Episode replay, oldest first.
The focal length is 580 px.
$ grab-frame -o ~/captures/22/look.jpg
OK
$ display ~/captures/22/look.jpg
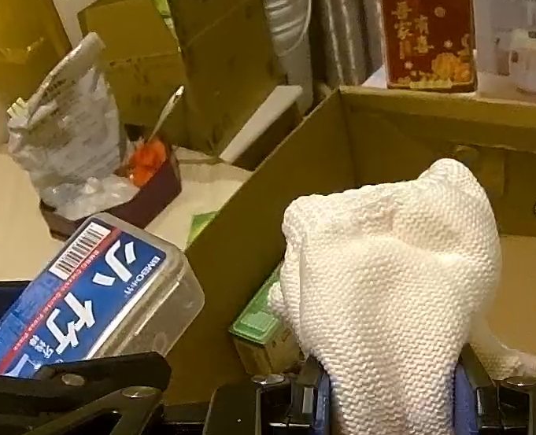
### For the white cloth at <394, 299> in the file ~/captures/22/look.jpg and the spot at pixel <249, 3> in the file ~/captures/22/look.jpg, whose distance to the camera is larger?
The spot at pixel <249, 3> in the file ~/captures/22/look.jpg

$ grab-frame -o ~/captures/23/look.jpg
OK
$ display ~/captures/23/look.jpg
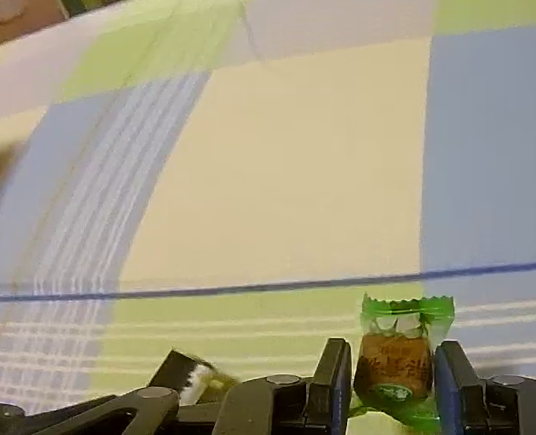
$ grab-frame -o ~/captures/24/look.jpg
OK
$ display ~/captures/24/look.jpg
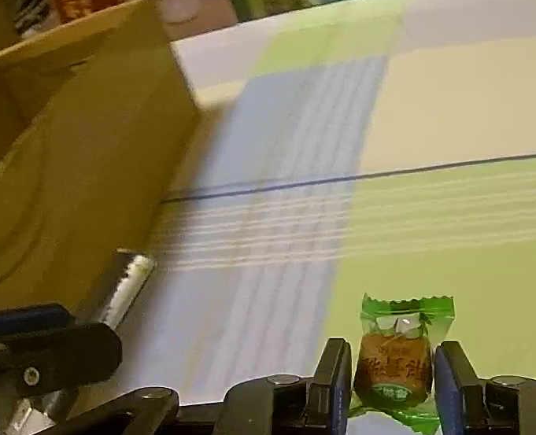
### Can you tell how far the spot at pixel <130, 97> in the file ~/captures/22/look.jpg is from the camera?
1.29 m

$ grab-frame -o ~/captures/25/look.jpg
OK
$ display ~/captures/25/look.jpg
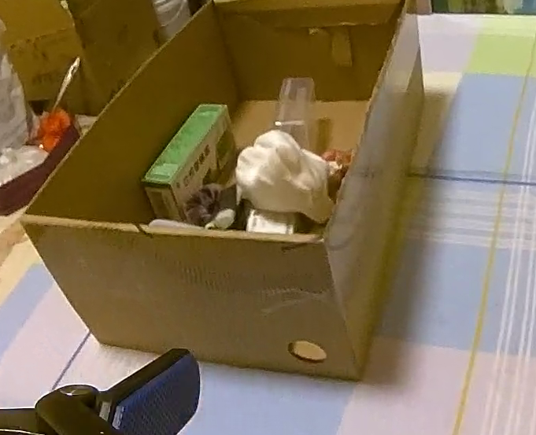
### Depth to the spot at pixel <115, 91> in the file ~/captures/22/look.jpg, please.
1.31 m

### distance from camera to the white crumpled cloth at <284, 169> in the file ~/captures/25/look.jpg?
0.41 m

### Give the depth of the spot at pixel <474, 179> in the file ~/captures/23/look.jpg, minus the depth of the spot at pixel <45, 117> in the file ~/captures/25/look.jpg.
-1.01 m

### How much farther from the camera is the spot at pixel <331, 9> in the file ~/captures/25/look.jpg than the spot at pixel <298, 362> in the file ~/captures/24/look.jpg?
0.24 m

